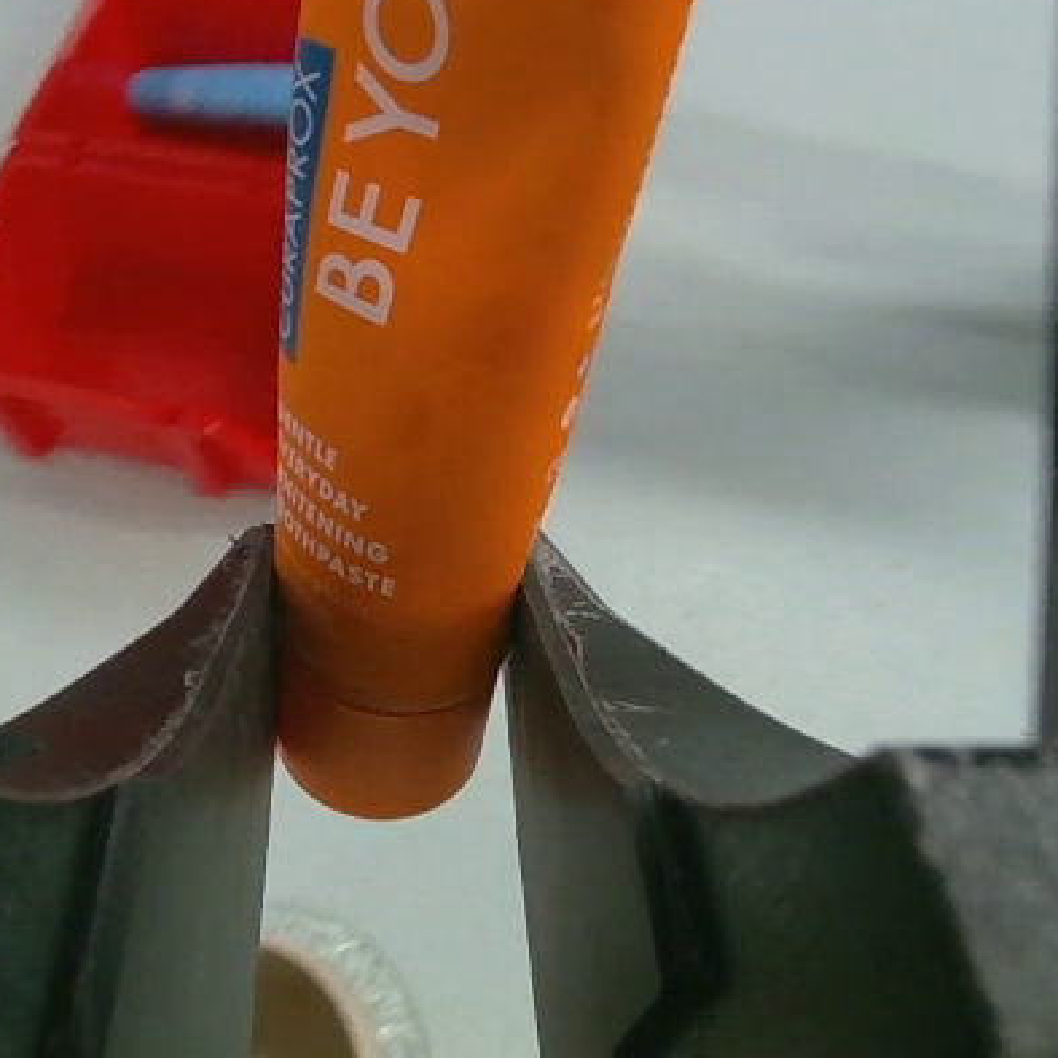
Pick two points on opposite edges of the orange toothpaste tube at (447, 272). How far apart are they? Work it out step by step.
Actual size ≈ 3.0 cm
Edge pixels: (287, 242), (606, 303)
Size in the image = √((606 − 287)² + (303 − 242)²) = 325 px
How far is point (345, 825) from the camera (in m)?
0.40
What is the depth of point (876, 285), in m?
0.49
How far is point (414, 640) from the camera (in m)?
0.12
